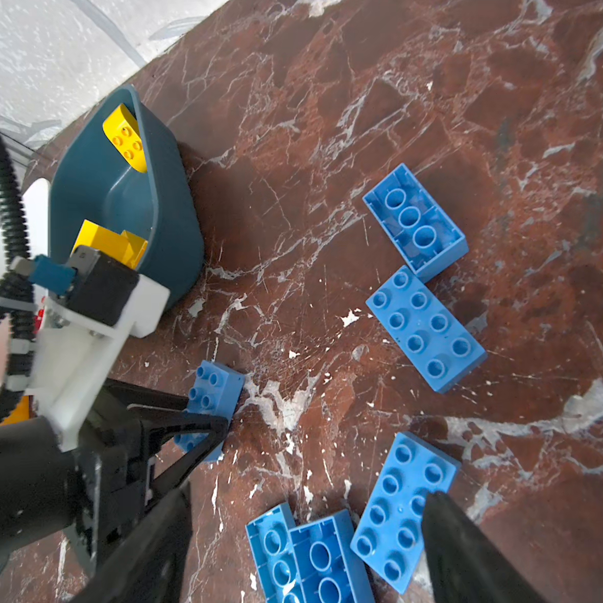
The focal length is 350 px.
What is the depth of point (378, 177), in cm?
25.1
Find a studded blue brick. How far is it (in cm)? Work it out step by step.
Position in the image: (333, 573)
Opposite edges: (299, 577), (361, 560)
Apparent size = sqrt((361 - 299)^2 + (577 - 560)^2) = 64 px
True size ≈ 3.6 cm
Distance = focal length * true size / apparent size = 350 * 3.6 / 64 = 19.7 cm
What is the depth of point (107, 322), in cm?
17.5
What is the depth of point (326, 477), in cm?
21.9
